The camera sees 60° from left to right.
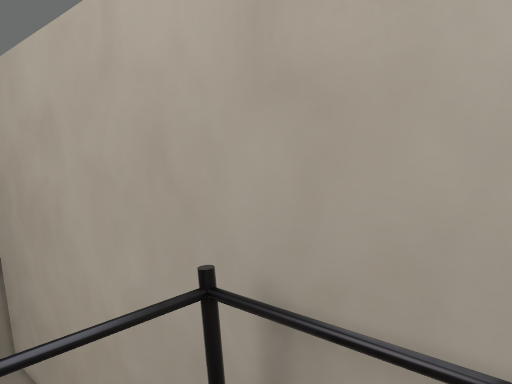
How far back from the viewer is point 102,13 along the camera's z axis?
1.278 m

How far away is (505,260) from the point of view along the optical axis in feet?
1.905

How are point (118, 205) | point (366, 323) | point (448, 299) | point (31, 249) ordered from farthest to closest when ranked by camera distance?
point (31, 249) → point (118, 205) → point (366, 323) → point (448, 299)

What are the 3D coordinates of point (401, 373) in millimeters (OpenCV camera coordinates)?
(237, 295, 721)

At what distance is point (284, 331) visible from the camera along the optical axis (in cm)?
91.1

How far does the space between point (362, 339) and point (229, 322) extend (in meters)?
0.483

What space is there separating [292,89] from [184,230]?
0.498 metres

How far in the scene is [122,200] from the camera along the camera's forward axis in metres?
1.356

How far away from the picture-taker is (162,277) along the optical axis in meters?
1.245

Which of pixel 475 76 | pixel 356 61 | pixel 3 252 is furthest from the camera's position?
pixel 3 252

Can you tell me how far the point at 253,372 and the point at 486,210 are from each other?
647 mm

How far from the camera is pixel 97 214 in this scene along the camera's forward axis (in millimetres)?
1507

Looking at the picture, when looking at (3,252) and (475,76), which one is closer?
(475,76)

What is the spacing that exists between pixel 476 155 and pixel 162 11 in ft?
2.618

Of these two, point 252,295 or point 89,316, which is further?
point 89,316

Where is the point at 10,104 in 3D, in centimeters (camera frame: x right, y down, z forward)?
(-112.8, -40.2, 203.8)

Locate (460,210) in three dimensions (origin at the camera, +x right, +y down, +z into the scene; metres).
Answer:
(0.283, 0.026, 0.614)

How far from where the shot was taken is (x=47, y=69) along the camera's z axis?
1.647 m

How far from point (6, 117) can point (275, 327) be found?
1823 millimetres

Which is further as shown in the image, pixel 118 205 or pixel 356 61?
pixel 118 205

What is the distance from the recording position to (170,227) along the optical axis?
3.858 ft

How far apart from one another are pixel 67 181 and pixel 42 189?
29.9 centimetres

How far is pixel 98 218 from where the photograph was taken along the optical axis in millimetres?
1506
